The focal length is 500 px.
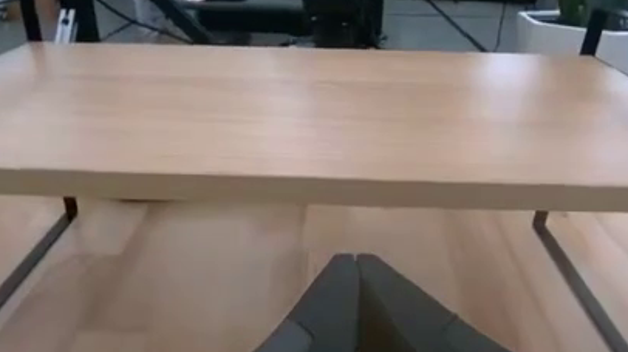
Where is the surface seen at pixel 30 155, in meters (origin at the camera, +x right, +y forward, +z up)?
(-0.112, 0.197, 0.008)

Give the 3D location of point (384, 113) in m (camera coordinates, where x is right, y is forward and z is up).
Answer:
(0.035, 0.250, 0.031)

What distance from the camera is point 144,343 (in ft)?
0.998

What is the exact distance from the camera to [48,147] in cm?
20.4

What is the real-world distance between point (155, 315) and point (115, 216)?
13.7 cm

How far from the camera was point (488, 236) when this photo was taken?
1.361ft

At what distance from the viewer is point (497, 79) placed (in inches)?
12.12

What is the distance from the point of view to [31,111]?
0.242 meters

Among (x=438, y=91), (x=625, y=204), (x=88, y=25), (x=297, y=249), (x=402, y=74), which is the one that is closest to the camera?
(x=625, y=204)

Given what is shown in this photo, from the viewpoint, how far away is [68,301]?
1.097 ft

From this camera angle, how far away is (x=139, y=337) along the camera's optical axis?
308mm

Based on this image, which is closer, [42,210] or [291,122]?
[291,122]

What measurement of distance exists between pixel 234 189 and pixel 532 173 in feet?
0.372

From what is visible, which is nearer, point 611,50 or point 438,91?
point 438,91

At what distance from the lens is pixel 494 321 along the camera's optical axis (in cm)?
32.6

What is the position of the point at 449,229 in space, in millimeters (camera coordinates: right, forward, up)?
(114, 424, -45)

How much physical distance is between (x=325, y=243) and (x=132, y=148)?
0.224 meters

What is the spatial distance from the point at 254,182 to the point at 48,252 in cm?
27.5

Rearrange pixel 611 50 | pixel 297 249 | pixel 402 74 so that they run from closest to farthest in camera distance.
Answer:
pixel 402 74
pixel 297 249
pixel 611 50

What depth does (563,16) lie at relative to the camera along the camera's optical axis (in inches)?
20.59

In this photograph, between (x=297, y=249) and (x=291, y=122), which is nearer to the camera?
(x=291, y=122)

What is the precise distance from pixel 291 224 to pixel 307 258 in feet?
0.163

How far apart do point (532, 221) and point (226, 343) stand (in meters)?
0.285
